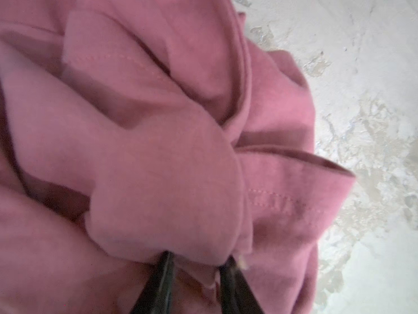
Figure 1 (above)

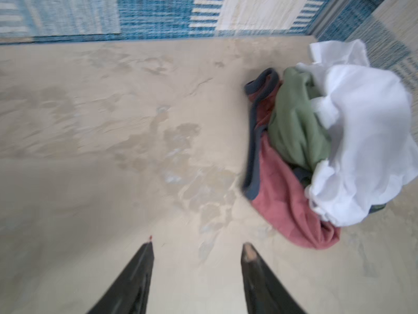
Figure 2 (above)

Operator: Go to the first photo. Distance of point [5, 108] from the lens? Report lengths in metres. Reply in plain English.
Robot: Roughly 0.070 m from the viewpoint.
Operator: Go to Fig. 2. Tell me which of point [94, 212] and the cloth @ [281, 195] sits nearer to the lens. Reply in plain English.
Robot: It's point [94, 212].
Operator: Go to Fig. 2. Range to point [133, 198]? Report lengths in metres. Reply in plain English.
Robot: 0.202 m.
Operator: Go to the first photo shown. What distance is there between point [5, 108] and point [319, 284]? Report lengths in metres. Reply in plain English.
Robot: They're about 0.236 m apart.
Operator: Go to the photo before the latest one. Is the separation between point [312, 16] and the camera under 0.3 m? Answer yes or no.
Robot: yes
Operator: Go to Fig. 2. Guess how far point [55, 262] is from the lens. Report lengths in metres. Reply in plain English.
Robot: It's about 0.159 m away.
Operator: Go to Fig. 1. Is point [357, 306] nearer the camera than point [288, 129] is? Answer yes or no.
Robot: no
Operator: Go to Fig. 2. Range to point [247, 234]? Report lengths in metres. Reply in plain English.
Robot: 0.233 m.
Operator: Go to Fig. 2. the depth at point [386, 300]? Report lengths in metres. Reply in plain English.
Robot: It's roughly 0.262 m from the lens.
